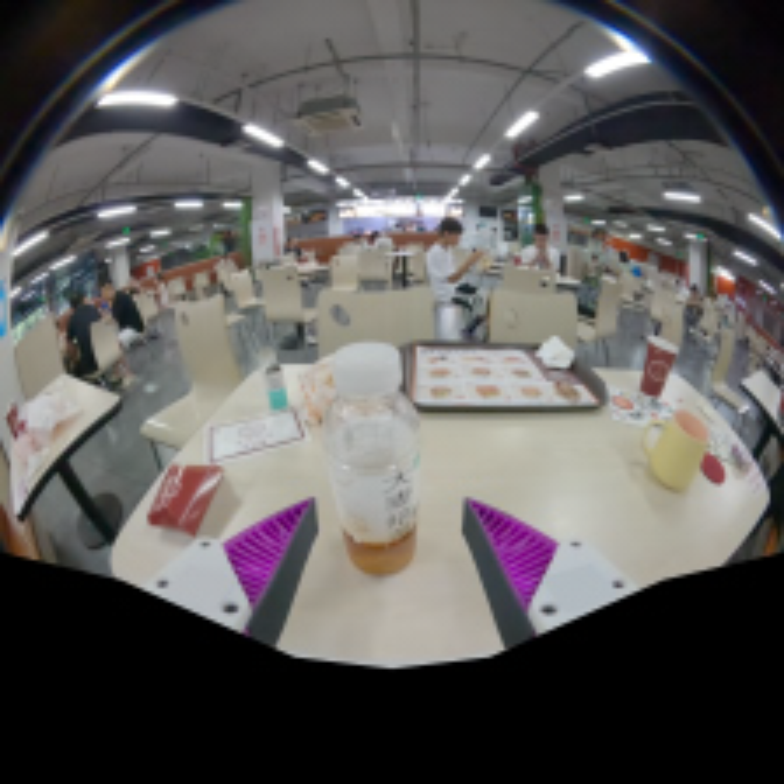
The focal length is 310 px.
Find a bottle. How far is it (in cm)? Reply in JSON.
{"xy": [372, 432], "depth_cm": 17.9}
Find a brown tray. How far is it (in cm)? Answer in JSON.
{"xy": [579, 372], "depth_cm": 58.4}
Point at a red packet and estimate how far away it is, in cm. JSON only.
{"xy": [187, 495], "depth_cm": 28.7}
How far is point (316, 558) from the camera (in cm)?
26.8
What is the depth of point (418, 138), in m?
4.678
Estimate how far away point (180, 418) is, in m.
1.087
